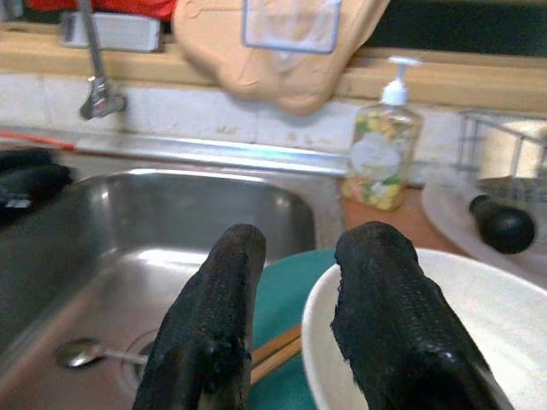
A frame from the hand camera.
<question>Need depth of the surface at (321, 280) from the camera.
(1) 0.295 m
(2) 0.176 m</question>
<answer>(2)</answer>
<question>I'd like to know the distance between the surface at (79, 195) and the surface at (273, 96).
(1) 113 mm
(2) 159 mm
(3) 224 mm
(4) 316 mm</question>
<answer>(4)</answer>
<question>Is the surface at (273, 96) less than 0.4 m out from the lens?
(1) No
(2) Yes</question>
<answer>(1)</answer>
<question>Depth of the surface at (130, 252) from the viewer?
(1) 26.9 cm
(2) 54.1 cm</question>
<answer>(2)</answer>
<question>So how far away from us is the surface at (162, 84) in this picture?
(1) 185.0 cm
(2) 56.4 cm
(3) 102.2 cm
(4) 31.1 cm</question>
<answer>(2)</answer>
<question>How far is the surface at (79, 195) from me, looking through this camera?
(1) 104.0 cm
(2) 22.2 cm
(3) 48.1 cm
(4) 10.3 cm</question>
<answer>(3)</answer>
